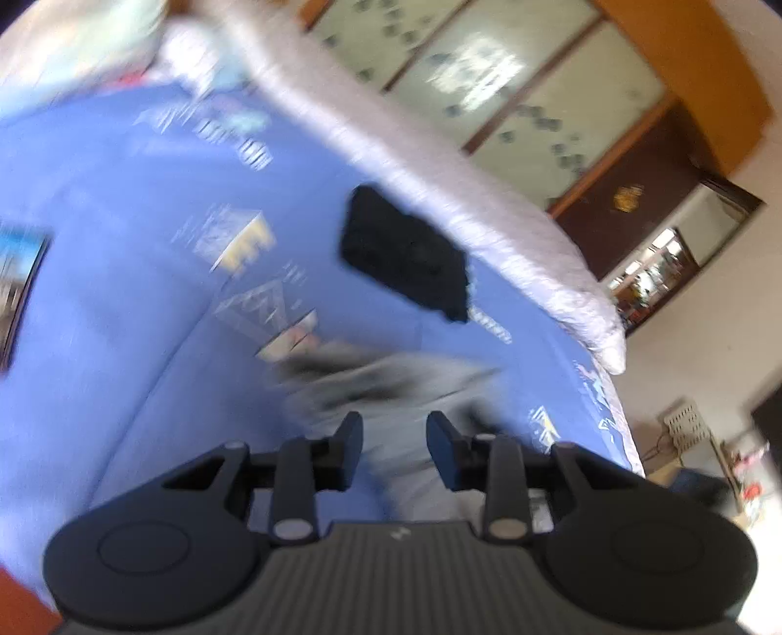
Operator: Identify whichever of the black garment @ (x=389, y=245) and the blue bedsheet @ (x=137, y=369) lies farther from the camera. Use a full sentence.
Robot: Of the black garment @ (x=389, y=245) and the blue bedsheet @ (x=137, y=369), the more remote from the camera is the black garment.
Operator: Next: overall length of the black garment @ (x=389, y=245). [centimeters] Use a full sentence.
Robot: The estimate for the length of the black garment @ (x=389, y=245) is 22.4 cm.
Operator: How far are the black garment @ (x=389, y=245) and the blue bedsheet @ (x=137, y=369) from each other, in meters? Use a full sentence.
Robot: A straight line from the black garment @ (x=389, y=245) to the blue bedsheet @ (x=137, y=369) would be 0.374 m long.
